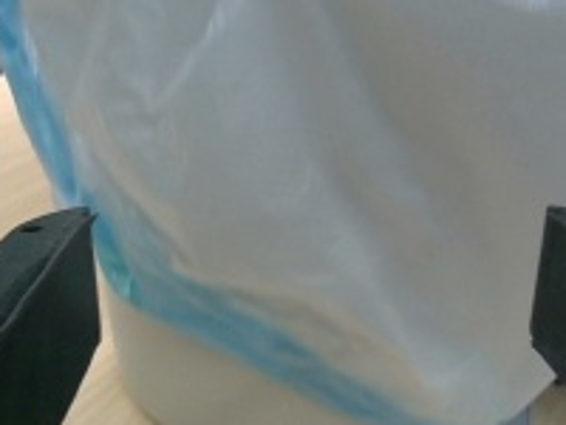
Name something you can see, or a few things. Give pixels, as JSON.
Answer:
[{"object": "clear plastic bag", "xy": [377, 114]}]

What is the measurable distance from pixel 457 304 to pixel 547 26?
8.4cm

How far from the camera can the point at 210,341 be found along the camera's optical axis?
20.4 cm

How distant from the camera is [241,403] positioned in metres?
0.25

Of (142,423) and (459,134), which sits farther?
(142,423)

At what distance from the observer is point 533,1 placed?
0.11 metres

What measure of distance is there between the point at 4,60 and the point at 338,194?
0.11 metres

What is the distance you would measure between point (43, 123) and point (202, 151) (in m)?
0.06

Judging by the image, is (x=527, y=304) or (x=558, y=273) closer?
(x=558, y=273)

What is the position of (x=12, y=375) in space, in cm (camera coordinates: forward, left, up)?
(7.2, 3.2, -1.9)

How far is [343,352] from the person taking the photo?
0.19 metres

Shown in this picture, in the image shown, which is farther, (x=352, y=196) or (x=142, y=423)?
(x=142, y=423)

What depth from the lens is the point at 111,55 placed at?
14.2 cm

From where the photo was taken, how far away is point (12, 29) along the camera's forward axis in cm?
17.1

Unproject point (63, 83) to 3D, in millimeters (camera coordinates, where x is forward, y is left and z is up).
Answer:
(158, 57, 33)

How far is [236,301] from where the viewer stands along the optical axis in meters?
0.18

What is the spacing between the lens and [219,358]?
22.9cm

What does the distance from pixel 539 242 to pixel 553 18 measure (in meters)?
0.06
